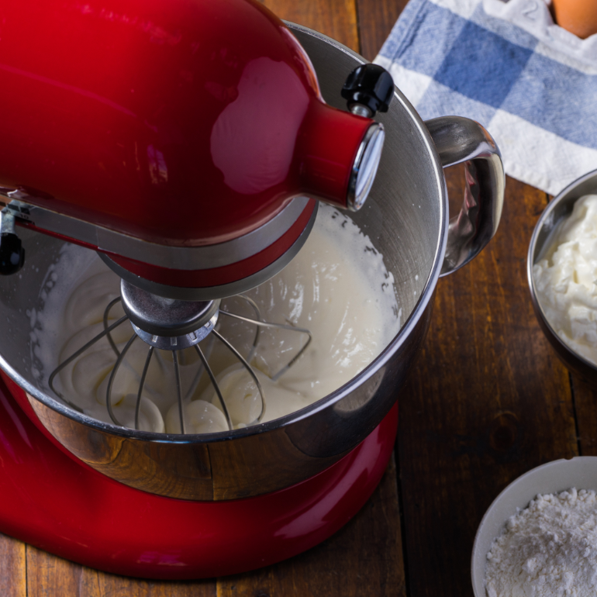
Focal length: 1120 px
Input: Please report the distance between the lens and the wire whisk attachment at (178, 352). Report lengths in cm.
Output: 57.3
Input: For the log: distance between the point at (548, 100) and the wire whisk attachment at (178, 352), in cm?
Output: 28.7
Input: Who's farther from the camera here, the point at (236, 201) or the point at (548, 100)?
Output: point at (548, 100)
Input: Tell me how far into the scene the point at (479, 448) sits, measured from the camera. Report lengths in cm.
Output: 61.9
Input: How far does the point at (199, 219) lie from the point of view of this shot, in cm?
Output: 39.4
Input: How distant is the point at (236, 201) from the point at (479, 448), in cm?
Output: 27.5
